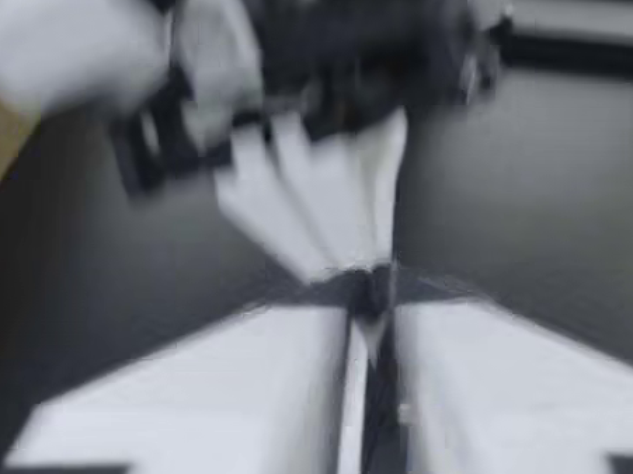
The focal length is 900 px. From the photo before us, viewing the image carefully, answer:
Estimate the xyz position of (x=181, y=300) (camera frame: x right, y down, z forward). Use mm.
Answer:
(-70, 33, 474)

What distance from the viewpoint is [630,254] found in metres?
0.519

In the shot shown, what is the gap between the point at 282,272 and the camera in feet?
1.624

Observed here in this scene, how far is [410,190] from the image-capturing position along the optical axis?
560 millimetres

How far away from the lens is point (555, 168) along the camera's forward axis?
0.587m

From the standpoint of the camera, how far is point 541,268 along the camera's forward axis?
50.6cm

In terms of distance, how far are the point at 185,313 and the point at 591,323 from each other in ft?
0.703

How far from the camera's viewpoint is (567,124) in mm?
632

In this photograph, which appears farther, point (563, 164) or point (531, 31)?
point (531, 31)

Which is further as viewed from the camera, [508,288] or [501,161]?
[501,161]

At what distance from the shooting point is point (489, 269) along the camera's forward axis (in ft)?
1.650

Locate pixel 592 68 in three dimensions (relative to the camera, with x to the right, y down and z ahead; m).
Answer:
(0.220, -0.135, 0.700)

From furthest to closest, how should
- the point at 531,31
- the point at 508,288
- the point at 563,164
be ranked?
the point at 531,31 → the point at 563,164 → the point at 508,288

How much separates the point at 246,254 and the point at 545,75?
315 mm

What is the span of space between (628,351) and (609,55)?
0.337m

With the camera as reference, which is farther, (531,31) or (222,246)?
(531,31)

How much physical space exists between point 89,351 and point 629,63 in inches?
19.32

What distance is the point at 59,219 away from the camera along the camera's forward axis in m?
0.525

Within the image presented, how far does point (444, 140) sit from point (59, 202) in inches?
9.89

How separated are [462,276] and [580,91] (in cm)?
24.8

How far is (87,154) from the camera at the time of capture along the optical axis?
1.894ft

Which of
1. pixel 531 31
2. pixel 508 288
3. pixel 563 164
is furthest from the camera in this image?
pixel 531 31

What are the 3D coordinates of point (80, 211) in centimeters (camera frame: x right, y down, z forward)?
(-13.7, -1.5, 53.2)
